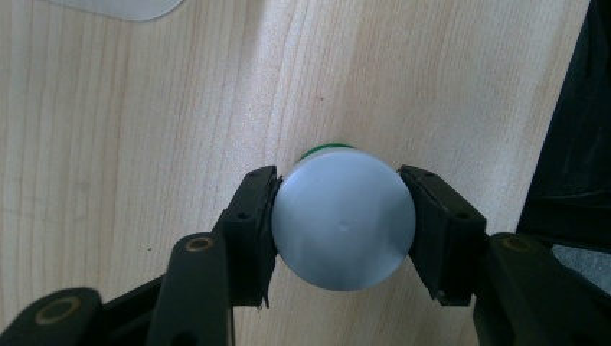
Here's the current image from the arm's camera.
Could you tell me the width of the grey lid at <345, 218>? 3.6cm
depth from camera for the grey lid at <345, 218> 7.6cm
